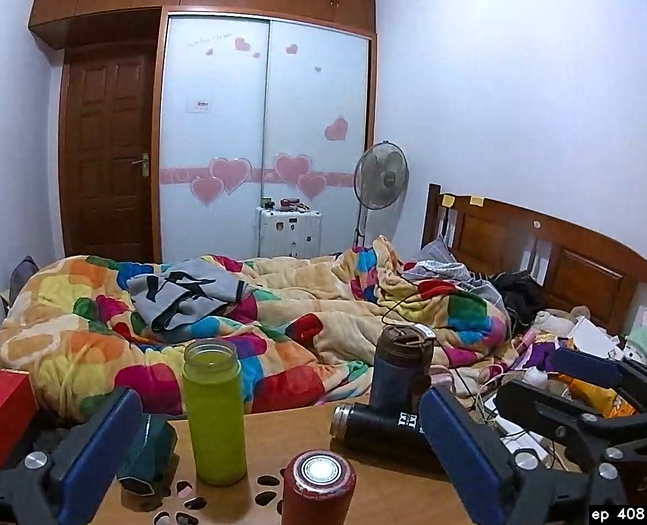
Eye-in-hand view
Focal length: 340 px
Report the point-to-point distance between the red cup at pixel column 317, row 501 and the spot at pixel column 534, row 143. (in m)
1.55
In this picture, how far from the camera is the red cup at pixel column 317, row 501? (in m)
0.21
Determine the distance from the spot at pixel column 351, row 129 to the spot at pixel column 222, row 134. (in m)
0.94
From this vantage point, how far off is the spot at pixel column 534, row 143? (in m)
1.22
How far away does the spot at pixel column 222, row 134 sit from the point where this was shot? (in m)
2.09
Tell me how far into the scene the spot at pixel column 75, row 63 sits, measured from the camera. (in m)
1.90
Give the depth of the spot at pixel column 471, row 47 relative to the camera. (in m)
1.44
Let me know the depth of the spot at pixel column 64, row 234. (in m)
2.26
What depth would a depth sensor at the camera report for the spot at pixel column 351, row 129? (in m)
2.40
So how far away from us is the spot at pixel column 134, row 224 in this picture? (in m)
2.50
